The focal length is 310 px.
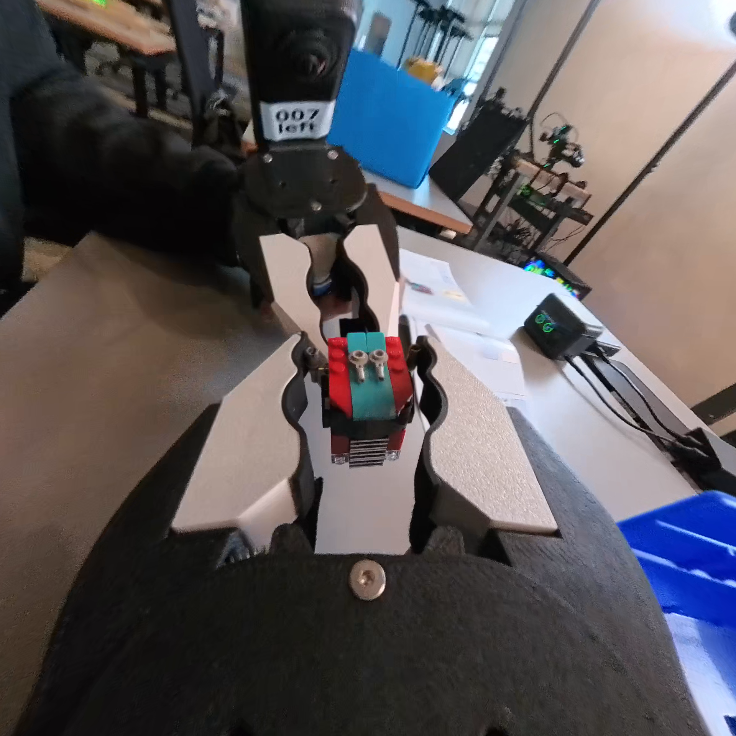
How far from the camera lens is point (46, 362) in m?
0.173

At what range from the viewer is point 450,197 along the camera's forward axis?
126.3 centimetres

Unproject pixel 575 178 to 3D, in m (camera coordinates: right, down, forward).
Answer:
(1.999, -1.829, 2.974)

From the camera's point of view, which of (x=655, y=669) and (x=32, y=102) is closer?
(x=655, y=669)

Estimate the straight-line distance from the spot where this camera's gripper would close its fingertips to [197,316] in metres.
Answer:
0.157

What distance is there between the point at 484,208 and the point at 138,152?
369.8cm

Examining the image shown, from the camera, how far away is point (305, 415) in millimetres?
211

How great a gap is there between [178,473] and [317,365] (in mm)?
72

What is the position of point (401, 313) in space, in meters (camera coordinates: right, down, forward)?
(0.036, -0.058, 0.329)

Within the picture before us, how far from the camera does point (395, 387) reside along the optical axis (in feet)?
0.395

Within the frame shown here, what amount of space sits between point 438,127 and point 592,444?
3.527 feet

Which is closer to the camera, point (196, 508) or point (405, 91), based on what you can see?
point (196, 508)

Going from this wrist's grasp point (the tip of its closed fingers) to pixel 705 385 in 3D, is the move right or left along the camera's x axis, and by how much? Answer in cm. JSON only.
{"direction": "right", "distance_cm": 214.4}

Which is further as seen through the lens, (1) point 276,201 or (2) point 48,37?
(2) point 48,37

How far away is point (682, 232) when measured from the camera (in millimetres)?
2166

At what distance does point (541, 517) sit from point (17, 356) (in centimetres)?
25.5

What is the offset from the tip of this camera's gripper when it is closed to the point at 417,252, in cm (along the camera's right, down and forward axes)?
(8.2, -17.4, 35.1)

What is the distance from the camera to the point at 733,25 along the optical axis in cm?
173.7

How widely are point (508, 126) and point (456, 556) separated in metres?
1.532

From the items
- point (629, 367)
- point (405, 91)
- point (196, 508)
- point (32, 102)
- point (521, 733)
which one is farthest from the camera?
point (405, 91)

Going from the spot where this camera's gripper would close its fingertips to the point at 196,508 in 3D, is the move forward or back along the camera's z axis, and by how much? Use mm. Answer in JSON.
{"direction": "back", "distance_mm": 89}

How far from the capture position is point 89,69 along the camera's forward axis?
3.006 metres

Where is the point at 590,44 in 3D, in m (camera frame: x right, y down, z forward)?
(2.142, -3.111, 2.968)

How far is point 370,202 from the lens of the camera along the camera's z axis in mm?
195

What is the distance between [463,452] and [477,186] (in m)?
4.756

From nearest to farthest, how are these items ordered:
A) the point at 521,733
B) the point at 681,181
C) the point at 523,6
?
the point at 521,733 < the point at 681,181 < the point at 523,6

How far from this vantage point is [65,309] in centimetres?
20.0
